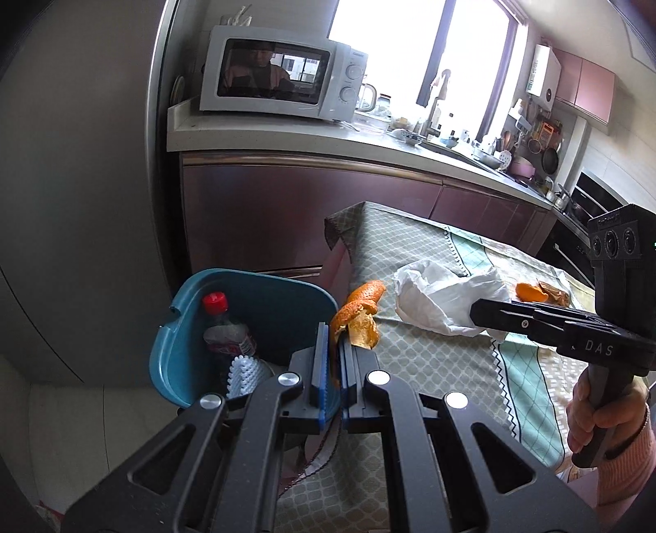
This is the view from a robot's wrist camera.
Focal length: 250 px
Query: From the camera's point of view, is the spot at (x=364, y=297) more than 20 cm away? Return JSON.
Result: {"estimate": false}
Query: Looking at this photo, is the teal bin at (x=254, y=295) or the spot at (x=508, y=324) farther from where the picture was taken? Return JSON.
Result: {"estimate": "teal bin at (x=254, y=295)"}
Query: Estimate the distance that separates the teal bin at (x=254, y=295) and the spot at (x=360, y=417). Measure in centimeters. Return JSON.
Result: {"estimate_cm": 28.2}
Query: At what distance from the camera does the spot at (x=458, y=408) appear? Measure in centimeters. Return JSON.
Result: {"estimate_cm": 6.1}
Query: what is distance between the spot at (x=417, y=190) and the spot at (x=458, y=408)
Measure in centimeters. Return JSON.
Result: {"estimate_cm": 70.4}
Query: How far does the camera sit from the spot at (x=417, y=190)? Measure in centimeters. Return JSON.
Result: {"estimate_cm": 68.0}
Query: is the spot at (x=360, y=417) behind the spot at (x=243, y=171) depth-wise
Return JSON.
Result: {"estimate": false}
